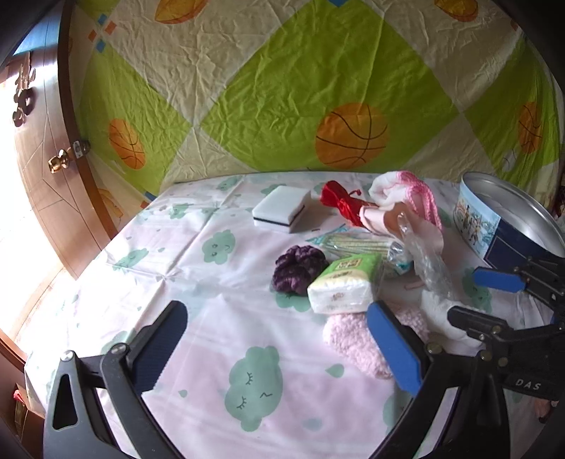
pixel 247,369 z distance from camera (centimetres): 15
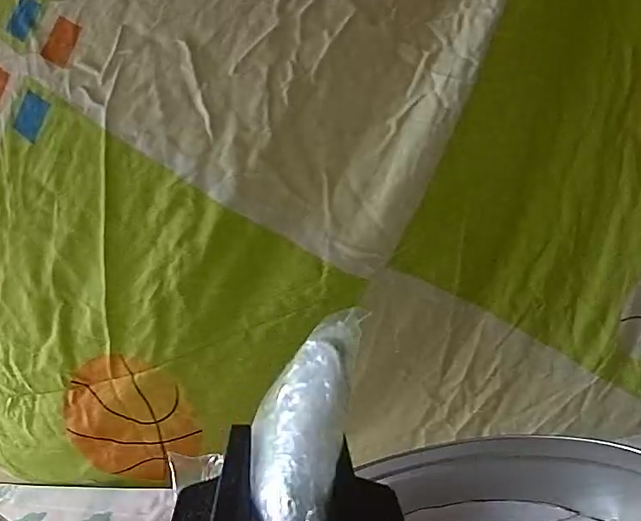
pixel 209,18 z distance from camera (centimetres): 37
